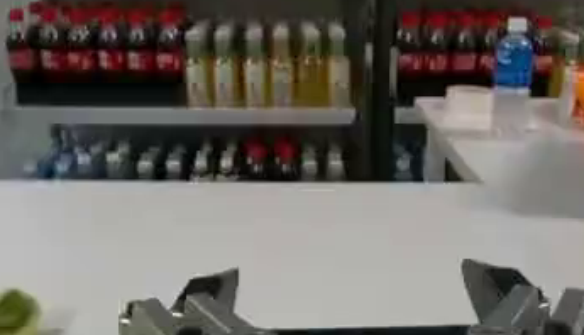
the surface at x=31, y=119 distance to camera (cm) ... 147.2
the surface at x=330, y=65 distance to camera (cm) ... 143.8
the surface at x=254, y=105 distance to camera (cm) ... 146.4
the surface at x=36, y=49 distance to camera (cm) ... 145.3
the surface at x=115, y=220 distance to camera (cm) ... 64.2
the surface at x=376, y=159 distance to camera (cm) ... 138.6
